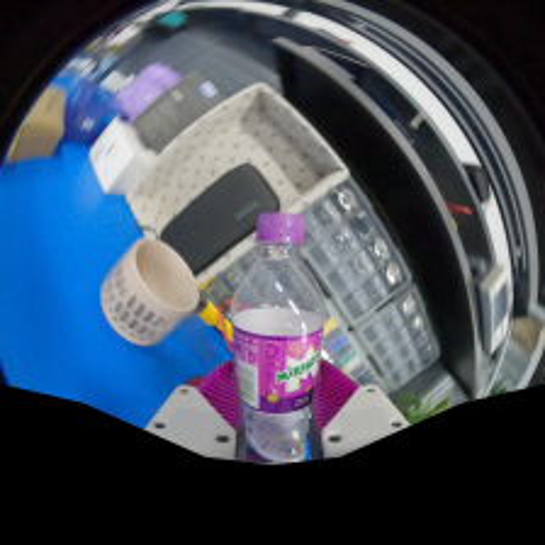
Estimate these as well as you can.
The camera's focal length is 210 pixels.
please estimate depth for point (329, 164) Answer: roughly 0.317 m
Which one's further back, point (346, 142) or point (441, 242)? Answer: point (346, 142)
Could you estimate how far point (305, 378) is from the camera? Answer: roughly 0.108 m
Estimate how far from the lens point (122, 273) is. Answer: roughly 0.163 m
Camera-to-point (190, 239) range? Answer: roughly 0.337 m
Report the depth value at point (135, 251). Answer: roughly 0.170 m
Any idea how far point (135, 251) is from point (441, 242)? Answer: roughly 0.458 m
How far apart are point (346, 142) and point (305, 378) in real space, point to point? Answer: roughly 0.495 m
